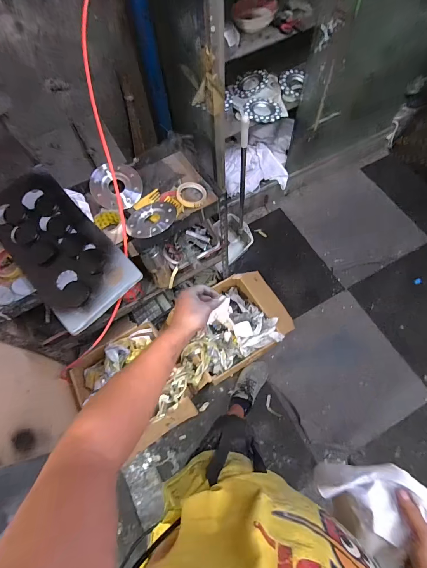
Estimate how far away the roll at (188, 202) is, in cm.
89.3
